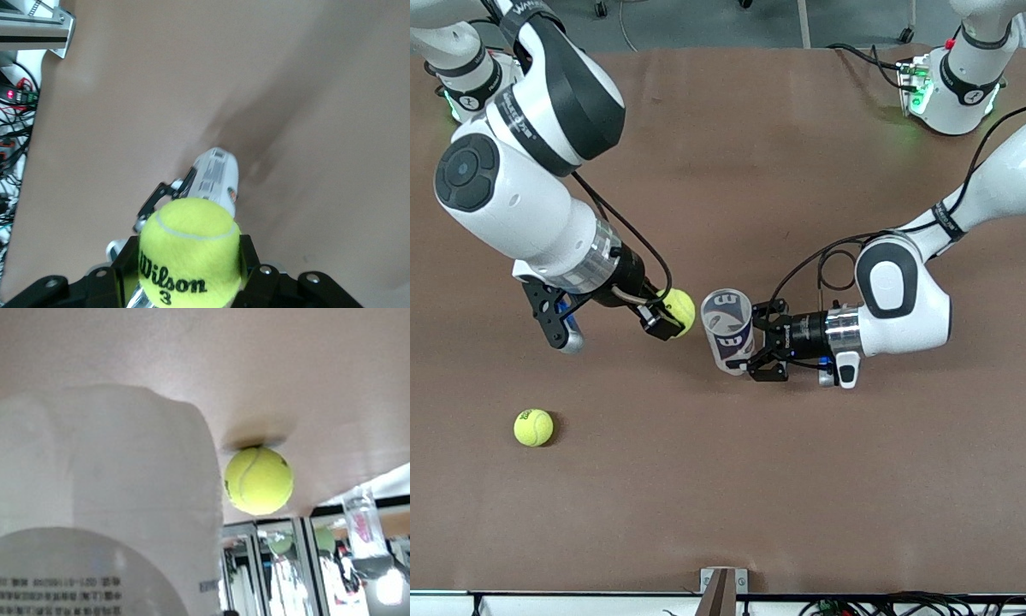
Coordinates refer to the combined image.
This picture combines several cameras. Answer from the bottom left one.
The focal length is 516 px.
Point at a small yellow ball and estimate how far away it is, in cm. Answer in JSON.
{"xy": [259, 481], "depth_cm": 49.0}
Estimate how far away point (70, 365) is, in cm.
27.4
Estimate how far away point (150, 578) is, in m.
0.11
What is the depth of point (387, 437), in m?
0.55
